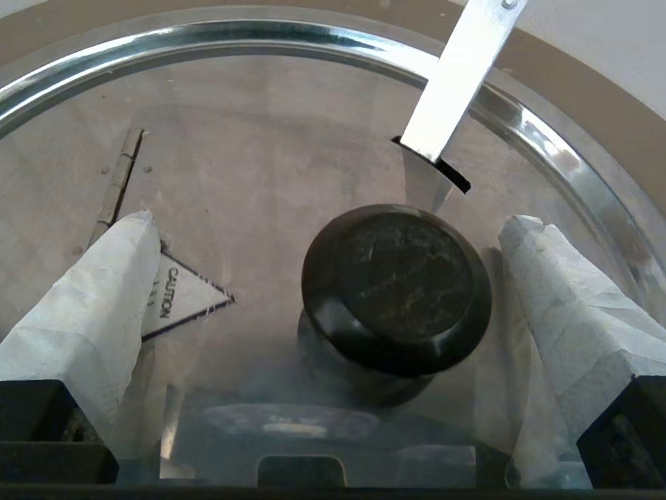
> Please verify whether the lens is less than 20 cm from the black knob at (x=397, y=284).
yes
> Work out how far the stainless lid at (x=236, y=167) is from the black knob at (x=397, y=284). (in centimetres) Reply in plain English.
The distance separating the stainless lid at (x=236, y=167) and the black knob at (x=397, y=284) is roughly 7.1 cm.
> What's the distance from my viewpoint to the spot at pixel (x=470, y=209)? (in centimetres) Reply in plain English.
The spot at pixel (x=470, y=209) sits 14.7 cm from the camera.
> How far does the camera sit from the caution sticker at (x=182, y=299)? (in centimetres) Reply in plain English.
From the lens, the caution sticker at (x=182, y=299) is about 11.9 cm away.
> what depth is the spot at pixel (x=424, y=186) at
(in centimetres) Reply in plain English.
The spot at pixel (x=424, y=186) has a depth from the camera of 14.9 cm.
